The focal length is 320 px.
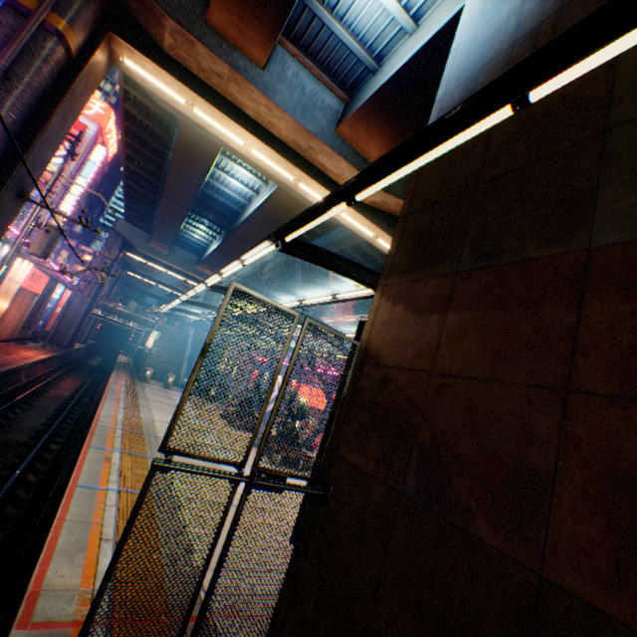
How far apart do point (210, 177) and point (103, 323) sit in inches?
2290

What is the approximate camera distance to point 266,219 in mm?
21938

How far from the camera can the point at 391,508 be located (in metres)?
3.88

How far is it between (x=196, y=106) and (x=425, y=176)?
408 inches

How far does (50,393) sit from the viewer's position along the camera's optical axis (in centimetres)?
1931

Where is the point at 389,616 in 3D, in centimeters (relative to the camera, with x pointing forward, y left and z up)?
(338, -76, -317)

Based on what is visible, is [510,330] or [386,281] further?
[386,281]

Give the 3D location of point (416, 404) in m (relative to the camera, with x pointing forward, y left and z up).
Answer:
(4.20, -1.29, -1.13)

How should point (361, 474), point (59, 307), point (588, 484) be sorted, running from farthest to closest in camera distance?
point (59, 307) > point (361, 474) > point (588, 484)

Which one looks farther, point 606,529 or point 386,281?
point 386,281

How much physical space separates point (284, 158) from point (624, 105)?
11.7m

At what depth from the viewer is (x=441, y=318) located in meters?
4.43

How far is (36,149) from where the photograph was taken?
928 centimetres

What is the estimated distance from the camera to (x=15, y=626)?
391cm

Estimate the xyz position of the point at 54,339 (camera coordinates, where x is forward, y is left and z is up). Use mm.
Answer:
(33562, 27846, -2255)

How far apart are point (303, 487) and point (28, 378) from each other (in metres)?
23.9

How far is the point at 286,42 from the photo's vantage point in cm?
1145

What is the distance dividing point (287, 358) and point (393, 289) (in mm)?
31071

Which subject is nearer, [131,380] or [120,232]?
[131,380]

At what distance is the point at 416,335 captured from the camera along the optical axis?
4.68 m

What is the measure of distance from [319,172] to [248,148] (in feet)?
10.4

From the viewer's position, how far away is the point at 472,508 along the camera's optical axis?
315cm

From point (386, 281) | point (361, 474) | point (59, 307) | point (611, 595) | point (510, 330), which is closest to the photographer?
point (611, 595)
